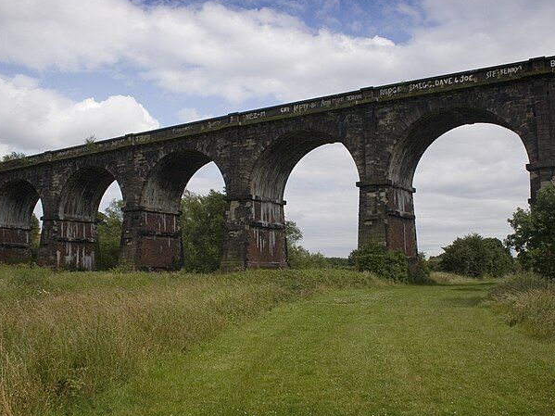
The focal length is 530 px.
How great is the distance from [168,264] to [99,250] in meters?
9.99

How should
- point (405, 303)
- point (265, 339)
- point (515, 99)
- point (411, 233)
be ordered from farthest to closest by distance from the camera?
point (411, 233), point (515, 99), point (405, 303), point (265, 339)

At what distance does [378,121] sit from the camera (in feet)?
85.6

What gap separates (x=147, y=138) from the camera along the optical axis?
34855 millimetres

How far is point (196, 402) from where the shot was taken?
262 inches

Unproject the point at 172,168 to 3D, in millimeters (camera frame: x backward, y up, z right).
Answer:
(-35348, 2619, -6869)

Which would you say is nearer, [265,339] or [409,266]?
[265,339]

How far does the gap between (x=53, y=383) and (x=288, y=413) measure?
2957mm

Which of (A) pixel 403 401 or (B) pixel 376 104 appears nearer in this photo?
(A) pixel 403 401

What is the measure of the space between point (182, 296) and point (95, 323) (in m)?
4.45

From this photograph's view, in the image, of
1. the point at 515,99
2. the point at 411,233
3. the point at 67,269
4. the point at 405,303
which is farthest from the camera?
the point at 67,269

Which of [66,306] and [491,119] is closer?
[66,306]

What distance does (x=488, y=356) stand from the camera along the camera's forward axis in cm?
812

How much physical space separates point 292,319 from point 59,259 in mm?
31072

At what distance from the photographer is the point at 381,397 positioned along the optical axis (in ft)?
21.0

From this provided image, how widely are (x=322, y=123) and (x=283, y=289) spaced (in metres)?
12.8

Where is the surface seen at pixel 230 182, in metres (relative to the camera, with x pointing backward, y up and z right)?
(-30.59, 1.43, -2.69)

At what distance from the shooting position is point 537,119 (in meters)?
21.7

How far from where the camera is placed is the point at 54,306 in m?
10.9

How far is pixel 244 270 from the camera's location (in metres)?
28.9

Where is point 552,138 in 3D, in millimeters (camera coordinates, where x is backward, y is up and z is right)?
(-21248, 2855, 11291)

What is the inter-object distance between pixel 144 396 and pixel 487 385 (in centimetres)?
445

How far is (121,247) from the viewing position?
34.7 meters
